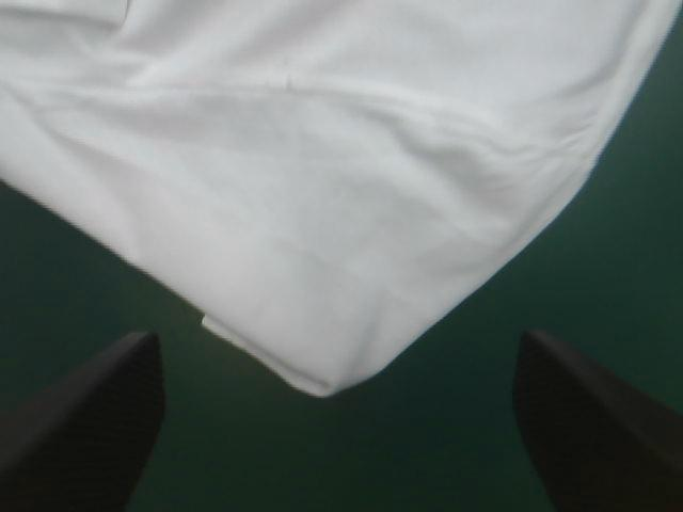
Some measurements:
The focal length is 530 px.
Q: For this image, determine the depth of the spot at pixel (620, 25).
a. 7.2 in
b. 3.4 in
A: a
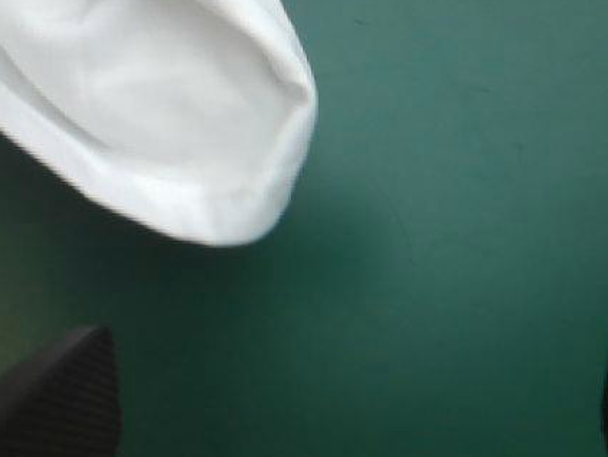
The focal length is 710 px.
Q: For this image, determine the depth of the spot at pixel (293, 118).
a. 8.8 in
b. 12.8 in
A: a
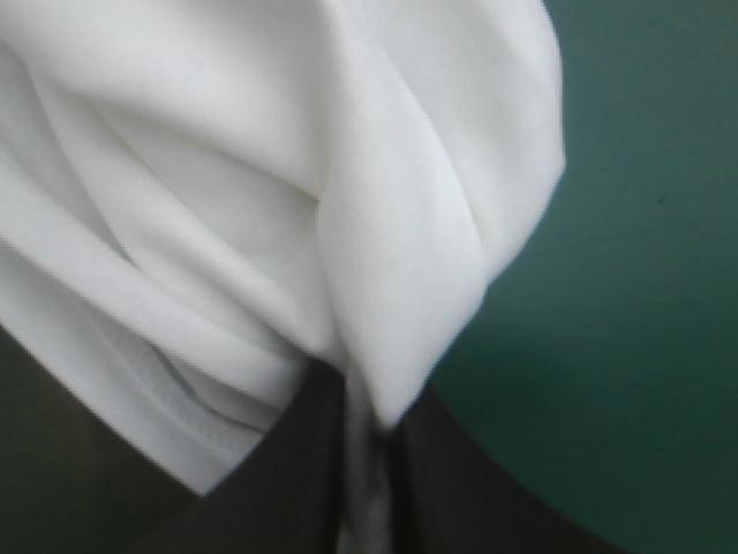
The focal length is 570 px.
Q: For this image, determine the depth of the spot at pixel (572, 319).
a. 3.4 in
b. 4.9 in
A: b
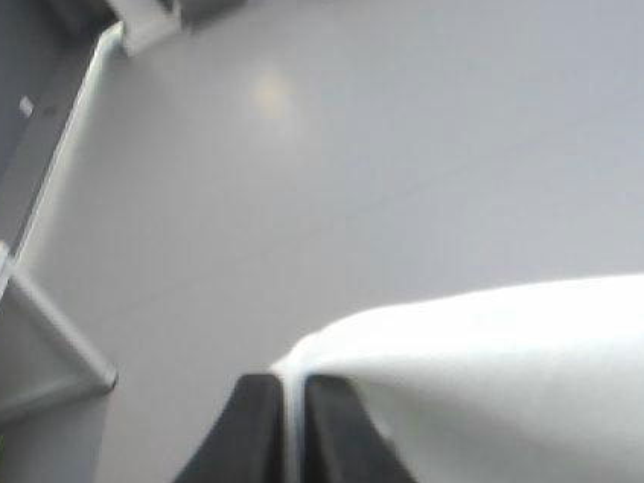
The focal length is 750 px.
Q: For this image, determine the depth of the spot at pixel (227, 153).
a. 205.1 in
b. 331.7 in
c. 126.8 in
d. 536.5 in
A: c
